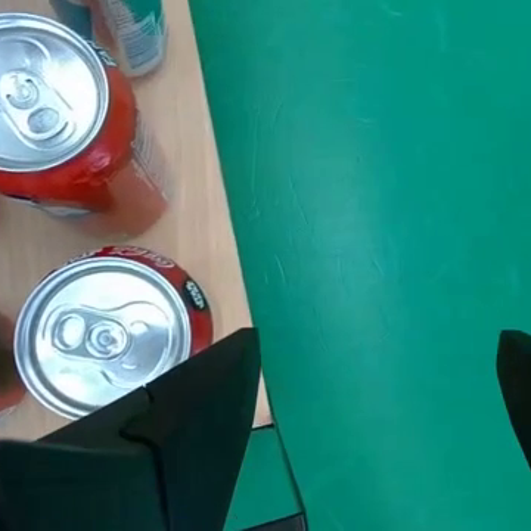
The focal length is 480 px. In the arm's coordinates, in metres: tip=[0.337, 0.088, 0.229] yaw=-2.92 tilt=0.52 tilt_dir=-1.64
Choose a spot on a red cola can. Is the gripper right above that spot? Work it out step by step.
Red cola can: at (114, 322)
Spot straight below the gripper: (297, 339)
Gap right in the picture: about -0.073 m
Gap up in the picture: about 0.007 m
Picture right, in the arm's axes = (cos(yaw), sin(yaw)) = (cos(-2.92), sin(-2.92)) = (-0.976, -0.220)
Picture up, in the arm's axes = (-sin(yaw), cos(yaw)) = (0.220, -0.976)
Move = gap right * picture right + gap up * picture up = -0.073 * (-0.976, -0.220) + 0.007 * (0.220, -0.976) = (0.073, 0.009) m
Target = tip + move = (0.337, 0.088) + (0.073, 0.009) = (0.410, 0.097) m
Distance to move = sqrt(0.073^2 + 0.009^2) = 0.074 m
Lined up (within 0.02 m)? 0.074 >= 0.02, so no
